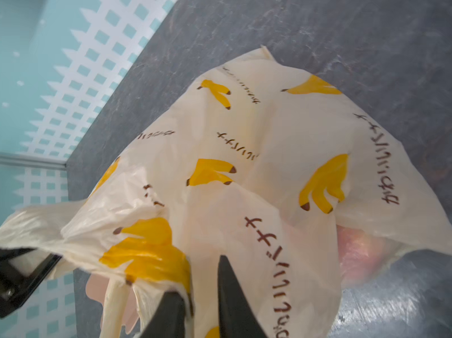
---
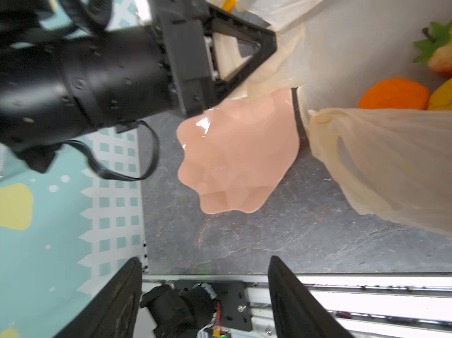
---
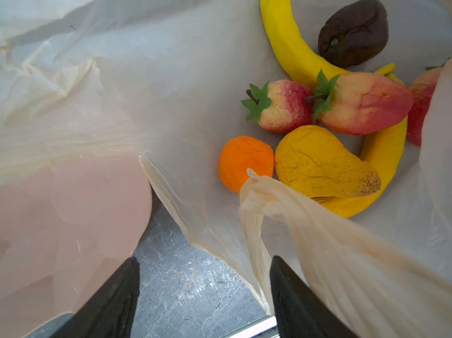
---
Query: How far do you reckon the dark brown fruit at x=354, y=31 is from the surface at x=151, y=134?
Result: 0.240m
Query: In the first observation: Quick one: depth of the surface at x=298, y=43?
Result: 0.300m
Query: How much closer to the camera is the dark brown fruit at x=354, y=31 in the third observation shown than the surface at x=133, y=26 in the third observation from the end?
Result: 0.305m
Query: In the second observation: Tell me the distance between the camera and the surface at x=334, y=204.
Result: 0.293m
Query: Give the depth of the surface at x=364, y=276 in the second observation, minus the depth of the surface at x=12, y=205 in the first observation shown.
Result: -0.339m
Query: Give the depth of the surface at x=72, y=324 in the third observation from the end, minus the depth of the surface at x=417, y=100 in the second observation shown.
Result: 0.388m
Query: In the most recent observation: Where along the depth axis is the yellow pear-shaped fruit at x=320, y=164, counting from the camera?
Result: 0.175m
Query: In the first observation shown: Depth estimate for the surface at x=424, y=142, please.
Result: 0.225m
